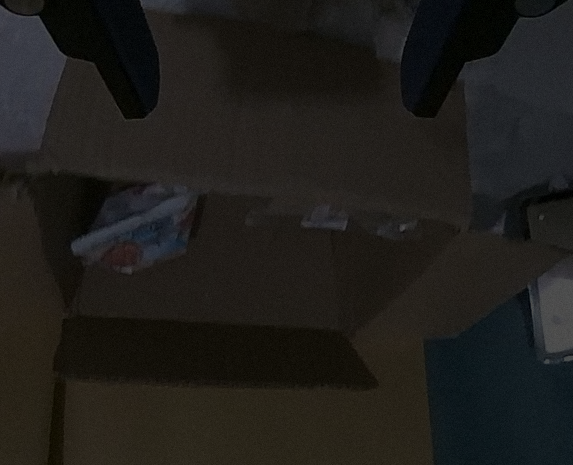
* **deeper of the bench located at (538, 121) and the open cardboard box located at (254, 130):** bench
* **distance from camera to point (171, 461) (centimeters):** 40.8
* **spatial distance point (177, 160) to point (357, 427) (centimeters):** 29.7
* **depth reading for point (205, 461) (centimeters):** 41.3
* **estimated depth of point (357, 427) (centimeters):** 45.3
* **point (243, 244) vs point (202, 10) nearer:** point (202, 10)
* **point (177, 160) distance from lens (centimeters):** 27.9
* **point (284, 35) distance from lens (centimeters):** 31.7
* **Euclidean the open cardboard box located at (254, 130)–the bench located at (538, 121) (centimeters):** 26.0
